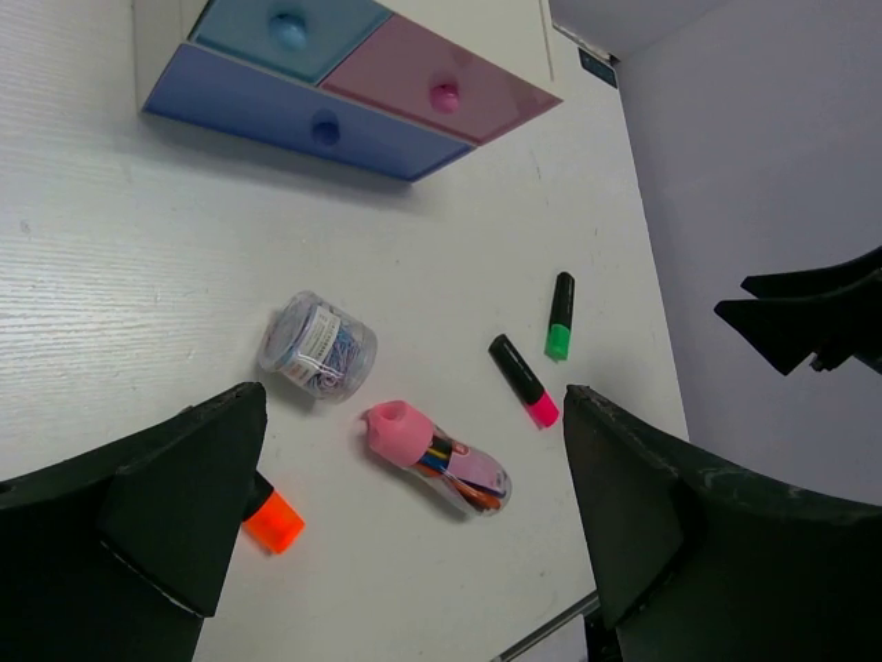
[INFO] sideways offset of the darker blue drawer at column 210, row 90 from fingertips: Left by 126 mm
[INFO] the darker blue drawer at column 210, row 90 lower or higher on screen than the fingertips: Higher
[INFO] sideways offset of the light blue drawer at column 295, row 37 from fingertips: Left by 64 mm
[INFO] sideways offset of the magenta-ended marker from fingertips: Right by 96 mm
